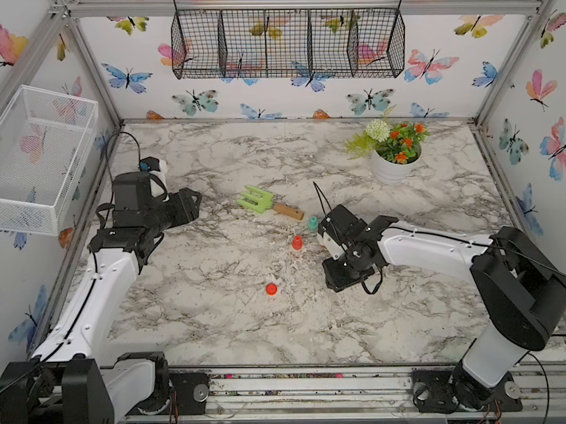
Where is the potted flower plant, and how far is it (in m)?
(393, 148), 0.993 m
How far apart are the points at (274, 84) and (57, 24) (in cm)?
59.1
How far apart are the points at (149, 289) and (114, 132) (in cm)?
59.1
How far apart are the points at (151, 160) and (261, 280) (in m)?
0.38
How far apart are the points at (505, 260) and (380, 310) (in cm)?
40.3
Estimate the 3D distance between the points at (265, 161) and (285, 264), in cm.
32.7
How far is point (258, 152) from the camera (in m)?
1.16
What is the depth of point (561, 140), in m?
0.92
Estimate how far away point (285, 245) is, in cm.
95.8
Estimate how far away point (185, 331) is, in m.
0.83
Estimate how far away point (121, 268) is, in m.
0.54
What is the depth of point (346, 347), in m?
0.81
